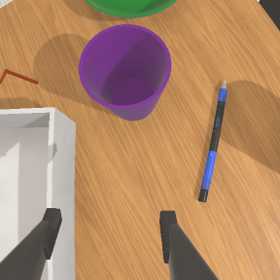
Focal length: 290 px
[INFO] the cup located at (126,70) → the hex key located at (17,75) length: 13.6cm.
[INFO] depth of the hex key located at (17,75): 31.8cm.
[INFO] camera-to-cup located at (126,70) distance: 29.3cm.
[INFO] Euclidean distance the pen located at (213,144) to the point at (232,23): 15.3cm.
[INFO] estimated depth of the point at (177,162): 29.8cm.
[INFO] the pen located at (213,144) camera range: 29.0cm.
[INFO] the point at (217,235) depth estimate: 28.5cm.
